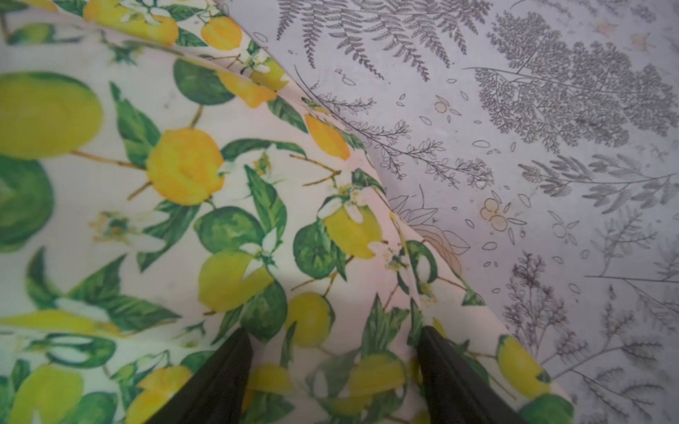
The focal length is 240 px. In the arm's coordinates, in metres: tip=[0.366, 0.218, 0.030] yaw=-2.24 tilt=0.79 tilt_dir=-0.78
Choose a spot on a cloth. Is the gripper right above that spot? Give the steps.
Cloth: at (184, 184)
Going straight down, the gripper lands at: (336, 343)
Error right in the picture ≈ -0.057 m
Error up in the picture ≈ 0.052 m
Picture right, in the arm's axes = (cos(yaw), sin(yaw)) = (cos(-2.24), sin(-2.24)) = (-0.620, -0.784)
Picture up, in the arm's axes = (-sin(yaw), cos(yaw)) = (0.784, -0.620)
Move = error right × picture right + error up × picture up = -0.057 × (-0.620, -0.784) + 0.052 × (0.784, -0.620) = (0.076, 0.012) m
Target = tip + move = (0.366, 0.218) + (0.076, 0.012) = (0.442, 0.230) m
Length of the move = √(0.076² + 0.012²) = 0.077 m
Lined up (within 0.02 m)? 0.077 ≥ 0.02, so no
